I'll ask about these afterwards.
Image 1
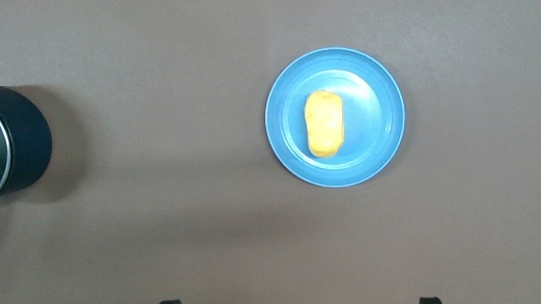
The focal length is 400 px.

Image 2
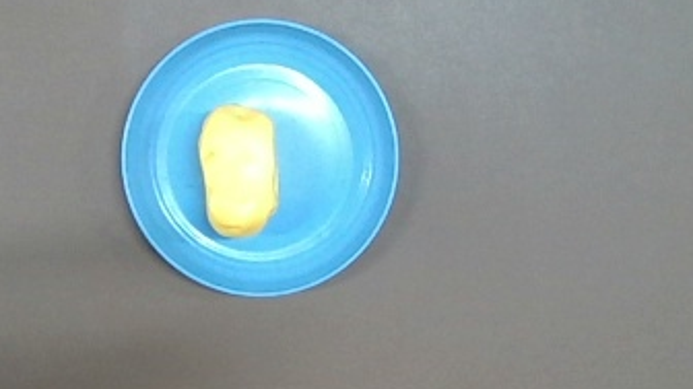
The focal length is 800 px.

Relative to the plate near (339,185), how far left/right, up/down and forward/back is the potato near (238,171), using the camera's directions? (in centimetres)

Left by 7.3 cm, up by 0.7 cm, back by 4.6 cm.

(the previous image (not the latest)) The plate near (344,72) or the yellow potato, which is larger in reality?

The plate.

